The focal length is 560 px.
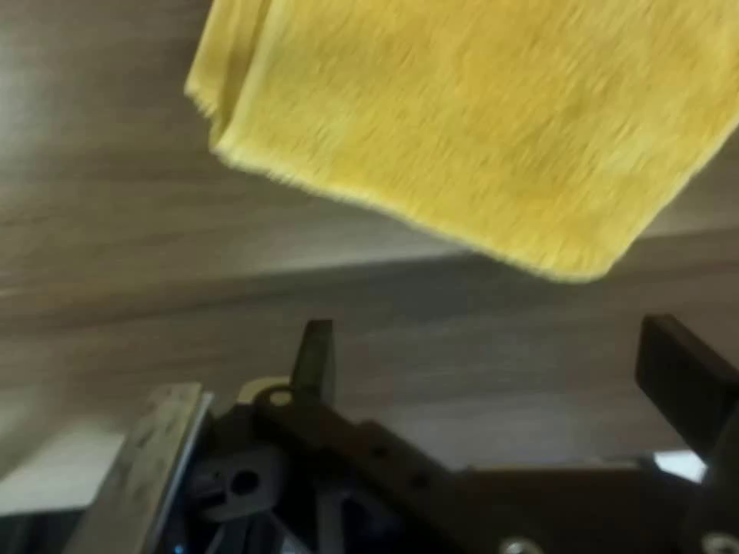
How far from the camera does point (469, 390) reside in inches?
11.33

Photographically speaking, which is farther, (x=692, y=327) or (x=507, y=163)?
(x=692, y=327)

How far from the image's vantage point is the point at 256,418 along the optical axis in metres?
0.110

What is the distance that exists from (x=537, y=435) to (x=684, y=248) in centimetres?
13.2

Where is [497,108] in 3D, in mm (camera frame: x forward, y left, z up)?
(191, -44, 58)

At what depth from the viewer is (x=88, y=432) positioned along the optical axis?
310 mm

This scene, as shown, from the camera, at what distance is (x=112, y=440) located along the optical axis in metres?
0.315

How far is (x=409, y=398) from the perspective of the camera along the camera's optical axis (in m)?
0.291

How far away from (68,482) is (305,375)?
28.5cm

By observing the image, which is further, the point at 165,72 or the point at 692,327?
the point at 692,327

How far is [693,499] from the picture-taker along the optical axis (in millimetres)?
76

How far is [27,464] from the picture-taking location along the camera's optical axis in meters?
0.328

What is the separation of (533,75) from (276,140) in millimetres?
89

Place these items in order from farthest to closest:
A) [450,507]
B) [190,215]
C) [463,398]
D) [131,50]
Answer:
[463,398]
[190,215]
[131,50]
[450,507]

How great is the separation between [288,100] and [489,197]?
3.04 inches

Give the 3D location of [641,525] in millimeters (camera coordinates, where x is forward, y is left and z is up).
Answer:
(81, -40, -36)

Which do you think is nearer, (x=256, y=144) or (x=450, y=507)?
(x=450, y=507)

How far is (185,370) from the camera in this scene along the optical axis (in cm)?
28.1

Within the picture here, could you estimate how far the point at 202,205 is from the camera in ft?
0.737

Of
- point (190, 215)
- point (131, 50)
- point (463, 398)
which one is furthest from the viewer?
point (463, 398)

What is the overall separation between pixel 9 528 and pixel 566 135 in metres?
0.394

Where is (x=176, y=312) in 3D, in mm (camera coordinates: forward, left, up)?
(259, 87, -16)

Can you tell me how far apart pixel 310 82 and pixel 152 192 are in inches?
3.11
